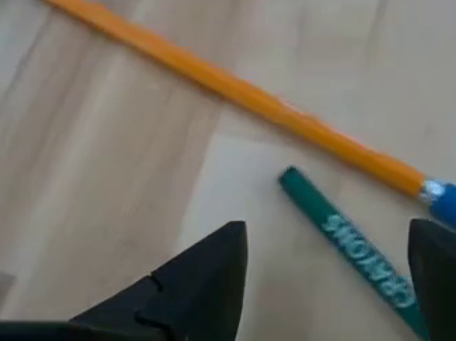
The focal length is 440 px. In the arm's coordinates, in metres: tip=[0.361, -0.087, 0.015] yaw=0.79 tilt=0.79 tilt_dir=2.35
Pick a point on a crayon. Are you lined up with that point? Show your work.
Crayon: pixel (354, 254)
Going straight down, the gripper lands at: (324, 262)
Offset right in the picture: about 0.008 m
Offset up in the picture: about 0.001 m
Picture right, in the arm's axes = (cos(yaw), sin(yaw)) = (cos(0.79), sin(0.79)) = (0.704, 0.710)
Picture up, in the arm's axes = (-sin(yaw), cos(yaw)) = (-0.710, 0.704)
Move = offset right * picture right + offset up * picture up = 0.008 * (0.704, 0.710) + 0.001 * (-0.710, 0.704) = (0.005, 0.006) m
Goal = tip + move = (0.361, -0.087) + (0.005, 0.006) = (0.366, -0.081) m
Distance to move = sqrt(0.005^2 + 0.006^2) = 0.008 m
Lined up (within 0.02 m)? 0.008 < 0.02, so yes
